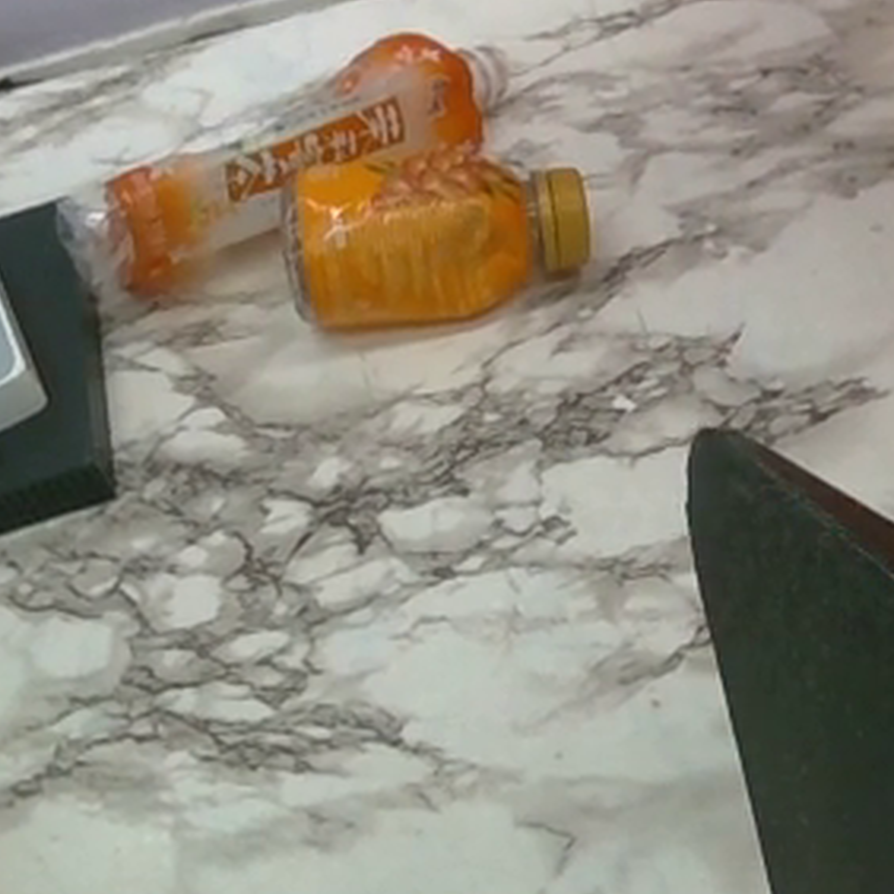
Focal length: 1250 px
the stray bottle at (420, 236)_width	0.065 metres
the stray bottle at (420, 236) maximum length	0.116 metres
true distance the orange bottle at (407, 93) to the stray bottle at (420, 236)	0.087 metres
